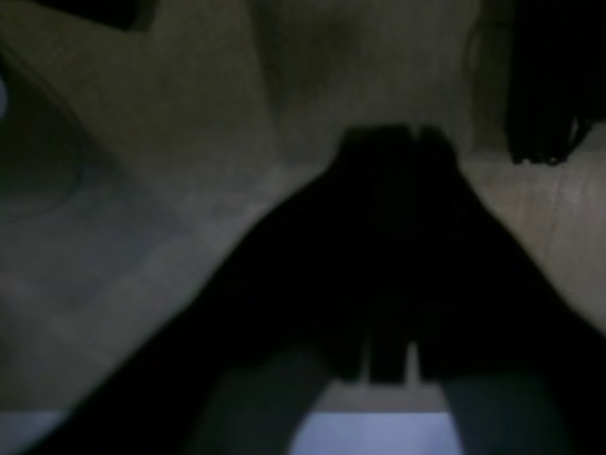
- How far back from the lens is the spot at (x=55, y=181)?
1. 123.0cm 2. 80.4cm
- 2. 80.4cm
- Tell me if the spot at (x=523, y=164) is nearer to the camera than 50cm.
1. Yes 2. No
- 2. No
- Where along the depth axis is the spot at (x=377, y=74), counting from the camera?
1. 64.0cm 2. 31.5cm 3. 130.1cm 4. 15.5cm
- 1. 64.0cm
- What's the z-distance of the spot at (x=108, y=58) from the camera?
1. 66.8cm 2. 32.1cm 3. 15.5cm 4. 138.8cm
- 1. 66.8cm
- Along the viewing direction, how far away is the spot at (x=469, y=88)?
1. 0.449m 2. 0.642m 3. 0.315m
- 2. 0.642m
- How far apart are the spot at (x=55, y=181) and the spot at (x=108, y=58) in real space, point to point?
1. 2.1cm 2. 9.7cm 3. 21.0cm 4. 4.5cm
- 3. 21.0cm
